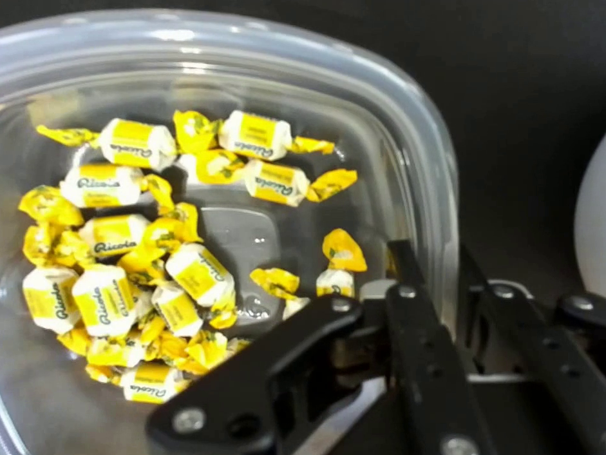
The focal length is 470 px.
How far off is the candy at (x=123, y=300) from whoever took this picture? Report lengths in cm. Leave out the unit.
17.7
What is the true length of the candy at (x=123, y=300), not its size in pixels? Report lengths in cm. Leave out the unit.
2.8
